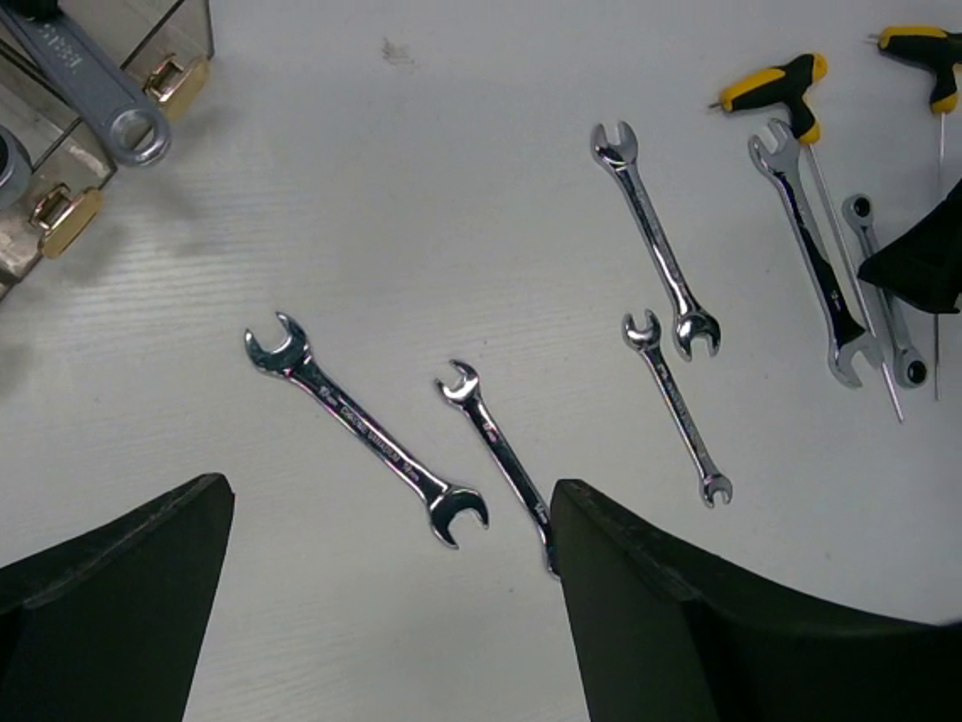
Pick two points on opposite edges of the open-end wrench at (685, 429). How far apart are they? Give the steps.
True size ≈ 11.5 cm
Edge pixels: (641, 330), (715, 495)
Size in the image = √((715 - 641)² + (495 - 330)²) = 181 px
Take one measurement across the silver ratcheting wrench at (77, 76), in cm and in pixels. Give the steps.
True size ≈ 2.5 cm
Edge pixels: (59, 92), (106, 54)
Size in the image = √((106 - 59)² + (92 - 54)²) = 60 px
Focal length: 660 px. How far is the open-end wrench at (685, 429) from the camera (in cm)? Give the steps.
Distance from the camera = focal length · true size / size in the image = 660 · 11.5 / 181 = 41.9 cm
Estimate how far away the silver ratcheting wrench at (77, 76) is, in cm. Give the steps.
Distance from the camera = focal length · true size / size in the image = 660 · 2.5 / 60 = 27.5 cm
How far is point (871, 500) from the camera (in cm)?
44.2
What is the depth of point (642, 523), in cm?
11.3
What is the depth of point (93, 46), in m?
0.267
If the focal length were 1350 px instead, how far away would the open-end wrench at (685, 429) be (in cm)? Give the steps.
Distance from the camera = focal length · true size / size in the image = 1350 · 11.5 / 181 = 85.8 cm
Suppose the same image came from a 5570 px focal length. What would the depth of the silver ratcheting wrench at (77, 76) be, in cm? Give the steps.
Distance from the camera = focal length · true size / size in the image = 5570 · 2.5 / 60 = 232.1 cm
